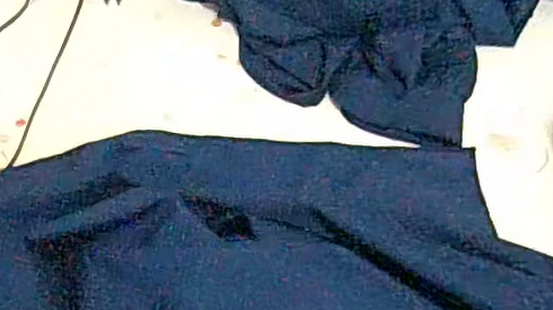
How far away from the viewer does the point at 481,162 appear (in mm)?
566

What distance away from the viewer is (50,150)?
0.510 meters

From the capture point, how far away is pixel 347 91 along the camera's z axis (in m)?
0.593

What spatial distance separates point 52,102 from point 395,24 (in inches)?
12.50

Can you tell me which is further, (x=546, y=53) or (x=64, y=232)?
(x=546, y=53)

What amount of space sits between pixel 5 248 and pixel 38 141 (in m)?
0.137

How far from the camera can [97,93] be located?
0.556 meters

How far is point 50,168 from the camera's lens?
18.57 inches

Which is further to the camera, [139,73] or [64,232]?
[139,73]

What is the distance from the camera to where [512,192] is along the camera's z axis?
55.7 centimetres

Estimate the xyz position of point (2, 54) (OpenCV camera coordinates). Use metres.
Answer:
(-0.252, -0.093, 0.560)

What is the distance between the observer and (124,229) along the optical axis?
41.7 cm

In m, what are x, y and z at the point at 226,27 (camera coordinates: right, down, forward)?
(-0.050, -0.124, 0.629)

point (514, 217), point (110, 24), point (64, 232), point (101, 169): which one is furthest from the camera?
point (110, 24)

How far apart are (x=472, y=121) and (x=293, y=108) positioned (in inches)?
5.80

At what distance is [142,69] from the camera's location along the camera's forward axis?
22.82 inches

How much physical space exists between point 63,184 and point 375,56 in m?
0.307

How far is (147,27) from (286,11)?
134 millimetres

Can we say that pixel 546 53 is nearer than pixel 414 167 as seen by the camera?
No

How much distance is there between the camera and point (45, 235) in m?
0.407

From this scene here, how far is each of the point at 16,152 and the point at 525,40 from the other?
0.487 metres

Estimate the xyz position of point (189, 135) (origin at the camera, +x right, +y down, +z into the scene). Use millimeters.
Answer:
(-75, -16, 542)

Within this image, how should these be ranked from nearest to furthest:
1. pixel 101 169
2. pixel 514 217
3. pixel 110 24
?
1. pixel 101 169
2. pixel 514 217
3. pixel 110 24
